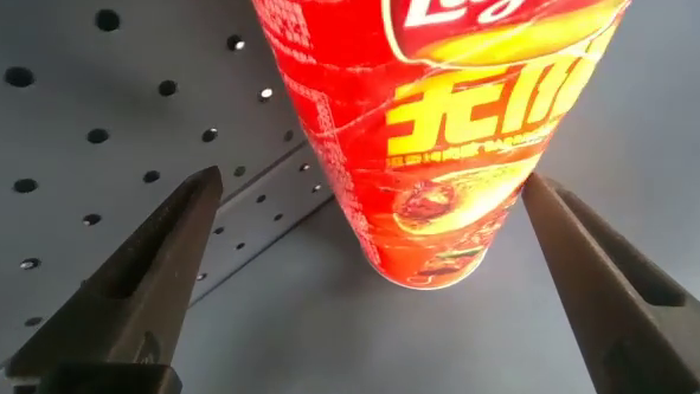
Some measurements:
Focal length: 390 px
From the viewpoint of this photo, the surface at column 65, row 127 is 4.1 inches away.
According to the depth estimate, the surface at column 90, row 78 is 4.0 inches from the camera.
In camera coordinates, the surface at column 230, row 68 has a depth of 4.9 inches.
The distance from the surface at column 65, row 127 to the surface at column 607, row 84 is 10.3 inches.
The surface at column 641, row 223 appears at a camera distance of 7.5 inches.
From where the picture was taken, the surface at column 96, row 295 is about 3.0 inches away.
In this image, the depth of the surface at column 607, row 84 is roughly 8.9 inches.
